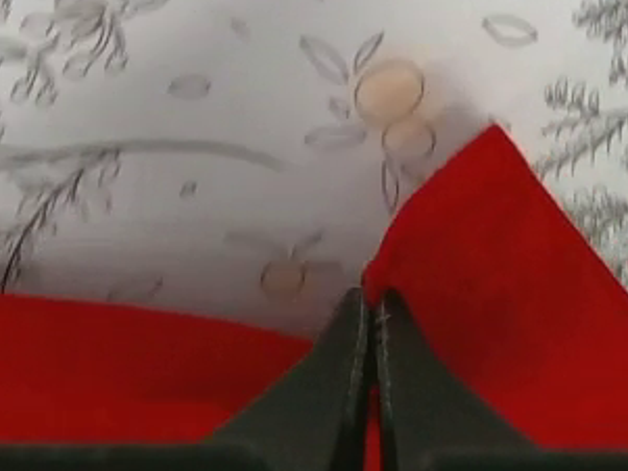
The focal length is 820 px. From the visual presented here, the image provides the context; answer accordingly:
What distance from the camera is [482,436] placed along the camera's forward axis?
0.271ft

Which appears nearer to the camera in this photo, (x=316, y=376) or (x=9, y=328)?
(x=316, y=376)

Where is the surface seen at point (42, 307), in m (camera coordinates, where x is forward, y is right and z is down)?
(0.160, -0.051, 0.013)

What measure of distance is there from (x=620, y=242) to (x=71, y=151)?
10.7 cm

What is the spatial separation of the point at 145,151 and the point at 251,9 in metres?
0.032

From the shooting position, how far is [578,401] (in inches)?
6.40

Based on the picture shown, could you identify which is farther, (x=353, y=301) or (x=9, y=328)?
(x=9, y=328)

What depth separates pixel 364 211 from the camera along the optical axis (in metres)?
0.157

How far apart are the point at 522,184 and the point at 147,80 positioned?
2.81 inches

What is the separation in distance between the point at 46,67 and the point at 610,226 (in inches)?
4.32

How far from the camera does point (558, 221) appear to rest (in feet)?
0.511

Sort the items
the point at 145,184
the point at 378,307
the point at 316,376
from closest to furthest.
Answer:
1. the point at 316,376
2. the point at 378,307
3. the point at 145,184

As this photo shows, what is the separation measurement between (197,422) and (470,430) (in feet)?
0.300

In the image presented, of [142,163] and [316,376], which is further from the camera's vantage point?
[142,163]

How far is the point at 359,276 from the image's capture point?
6.43 inches

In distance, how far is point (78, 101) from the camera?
5.78 inches

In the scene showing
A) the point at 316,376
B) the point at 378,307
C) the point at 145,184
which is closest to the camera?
the point at 316,376

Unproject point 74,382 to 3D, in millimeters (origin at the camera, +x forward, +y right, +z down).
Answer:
(163, -46, 28)

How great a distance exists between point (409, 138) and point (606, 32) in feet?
0.133

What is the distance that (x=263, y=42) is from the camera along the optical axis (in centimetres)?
14.3

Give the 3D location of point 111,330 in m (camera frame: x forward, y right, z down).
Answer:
(0.160, -0.038, 0.018)

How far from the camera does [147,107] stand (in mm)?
148

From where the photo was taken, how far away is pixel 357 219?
15.8 cm
